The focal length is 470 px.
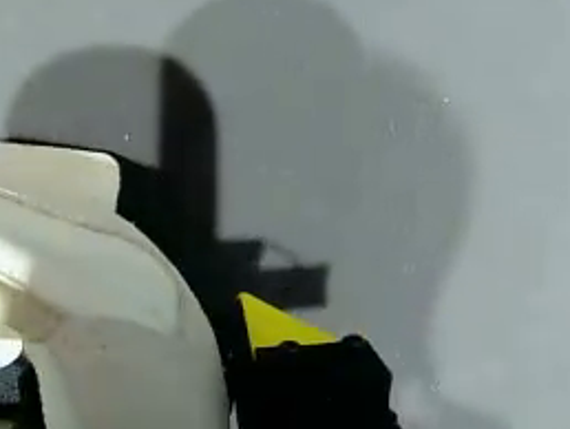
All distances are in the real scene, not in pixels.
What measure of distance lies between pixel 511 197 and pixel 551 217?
30mm

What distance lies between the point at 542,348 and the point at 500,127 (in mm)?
116

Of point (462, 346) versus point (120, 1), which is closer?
point (120, 1)

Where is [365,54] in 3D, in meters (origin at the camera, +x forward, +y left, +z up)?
(0.160, -0.030, 0.056)

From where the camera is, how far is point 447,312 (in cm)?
18.7

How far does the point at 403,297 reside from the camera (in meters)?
0.180

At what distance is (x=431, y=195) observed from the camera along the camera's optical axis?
0.576 ft

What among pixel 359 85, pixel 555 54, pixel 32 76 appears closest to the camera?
pixel 32 76

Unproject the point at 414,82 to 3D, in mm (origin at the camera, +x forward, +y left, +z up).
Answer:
(167, -50, 47)

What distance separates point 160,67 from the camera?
0.144 m

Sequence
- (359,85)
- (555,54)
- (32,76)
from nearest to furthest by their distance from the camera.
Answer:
1. (32,76)
2. (359,85)
3. (555,54)

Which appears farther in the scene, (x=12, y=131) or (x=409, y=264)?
(x=409, y=264)

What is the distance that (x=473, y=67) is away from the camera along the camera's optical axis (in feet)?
0.566

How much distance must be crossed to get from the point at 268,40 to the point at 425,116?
66 millimetres

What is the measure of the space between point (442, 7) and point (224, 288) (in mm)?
135

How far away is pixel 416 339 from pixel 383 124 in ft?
0.289

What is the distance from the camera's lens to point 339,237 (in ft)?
0.554

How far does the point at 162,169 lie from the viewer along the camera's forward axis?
0.150 metres

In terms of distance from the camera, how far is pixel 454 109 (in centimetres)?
17.3

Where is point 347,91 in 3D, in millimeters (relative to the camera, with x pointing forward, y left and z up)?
(161, -23, 42)

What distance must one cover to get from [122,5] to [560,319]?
9.59 inches

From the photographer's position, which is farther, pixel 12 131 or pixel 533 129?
pixel 533 129

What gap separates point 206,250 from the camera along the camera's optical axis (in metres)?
0.158
